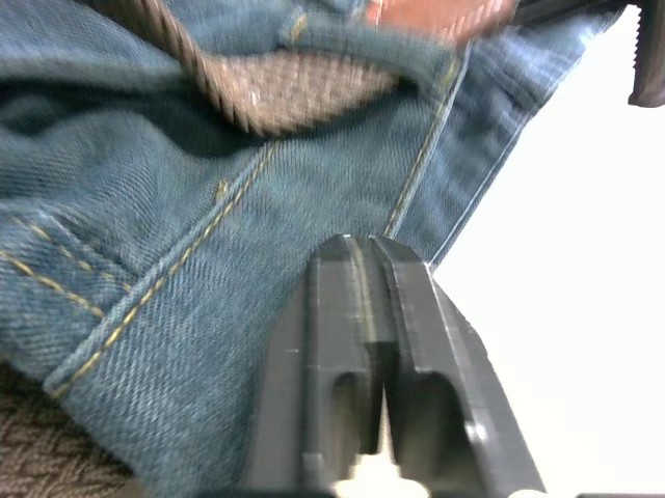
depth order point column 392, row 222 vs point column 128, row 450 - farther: Point column 392, row 222
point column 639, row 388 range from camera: 4.8 in
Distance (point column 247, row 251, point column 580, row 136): 6.2 in
